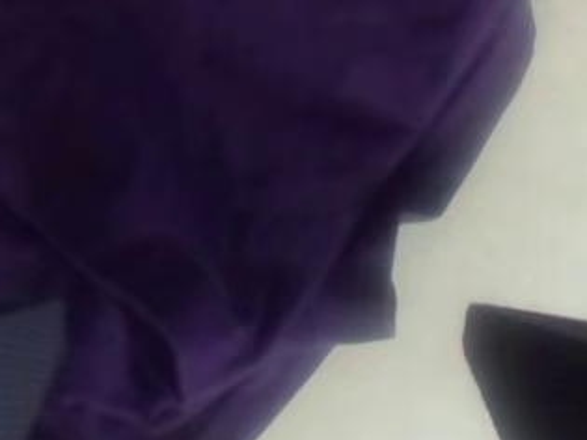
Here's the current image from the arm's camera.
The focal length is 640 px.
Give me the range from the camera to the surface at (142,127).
Seen from the camera, the surface at (142,127) lies at a depth of 17.6 cm.
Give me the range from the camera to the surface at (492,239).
Seen from the camera, the surface at (492,239) lies at a depth of 19.6 cm.
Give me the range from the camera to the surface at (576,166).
Seen from the camera, the surface at (576,166) lies at a depth of 19.2 cm.
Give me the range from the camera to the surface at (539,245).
Seen from the camera, the surface at (539,245) lies at a depth of 19.4 cm.
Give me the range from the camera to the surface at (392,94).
Seen from the camera, the surface at (392,94) lies at a depth of 17.4 cm.
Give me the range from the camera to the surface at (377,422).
Seen from the camera, the surface at (377,422) lies at a depth of 20.1 cm.
